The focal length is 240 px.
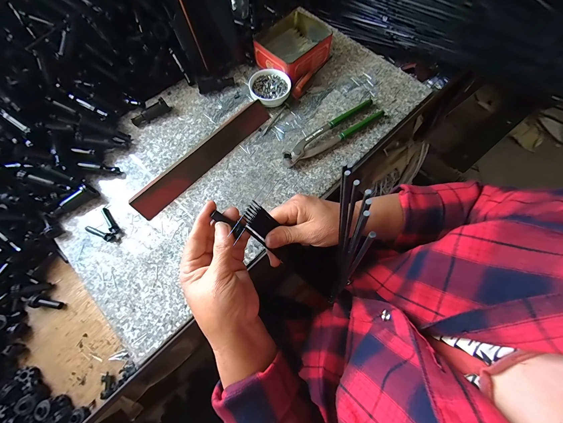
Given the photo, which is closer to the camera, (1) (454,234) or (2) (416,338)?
(2) (416,338)

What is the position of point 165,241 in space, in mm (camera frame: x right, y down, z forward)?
(-167, 44, 348)

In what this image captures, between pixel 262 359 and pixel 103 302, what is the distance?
0.232 metres

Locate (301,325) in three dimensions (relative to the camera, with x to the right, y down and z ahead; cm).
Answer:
(3.8, 21.8, 46.1)

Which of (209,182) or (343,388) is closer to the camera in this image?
(343,388)

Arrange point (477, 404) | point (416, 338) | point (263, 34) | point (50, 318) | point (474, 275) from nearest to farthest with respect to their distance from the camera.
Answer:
point (477, 404) → point (416, 338) → point (474, 275) → point (50, 318) → point (263, 34)

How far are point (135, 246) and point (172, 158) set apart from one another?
0.151 meters

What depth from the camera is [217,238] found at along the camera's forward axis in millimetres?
248

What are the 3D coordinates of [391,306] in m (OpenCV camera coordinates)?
(0.115, 0.099, 0.251)

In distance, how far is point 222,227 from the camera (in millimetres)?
247

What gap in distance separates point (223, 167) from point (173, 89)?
205 millimetres

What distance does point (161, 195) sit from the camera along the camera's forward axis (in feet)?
1.183

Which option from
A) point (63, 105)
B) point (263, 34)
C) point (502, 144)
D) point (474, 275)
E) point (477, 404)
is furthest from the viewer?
point (502, 144)

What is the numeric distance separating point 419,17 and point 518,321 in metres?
0.571

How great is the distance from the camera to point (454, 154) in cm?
127.6

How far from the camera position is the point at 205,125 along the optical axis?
425 millimetres

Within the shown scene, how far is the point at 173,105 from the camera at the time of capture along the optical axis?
442mm

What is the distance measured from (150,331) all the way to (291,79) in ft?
1.460

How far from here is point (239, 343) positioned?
0.224 meters

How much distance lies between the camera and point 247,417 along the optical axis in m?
0.224

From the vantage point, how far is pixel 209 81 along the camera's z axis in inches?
17.38

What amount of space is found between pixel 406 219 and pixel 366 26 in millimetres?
465

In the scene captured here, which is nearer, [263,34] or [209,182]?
[209,182]
